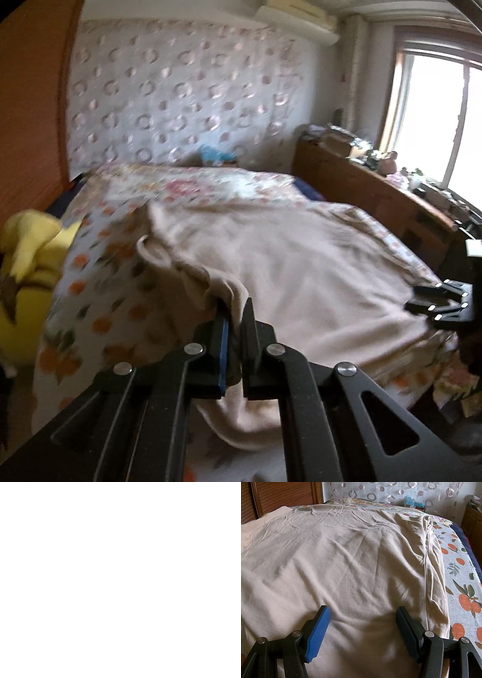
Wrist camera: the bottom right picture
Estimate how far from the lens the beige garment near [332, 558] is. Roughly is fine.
About 17 cm.
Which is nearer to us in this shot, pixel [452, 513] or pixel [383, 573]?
Pixel [383, 573], it seems.
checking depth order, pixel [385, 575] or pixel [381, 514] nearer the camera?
That would be pixel [385, 575].
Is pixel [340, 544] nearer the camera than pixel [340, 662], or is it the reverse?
Pixel [340, 662] is the nearer one.
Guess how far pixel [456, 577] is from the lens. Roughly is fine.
Approximately 17 cm.
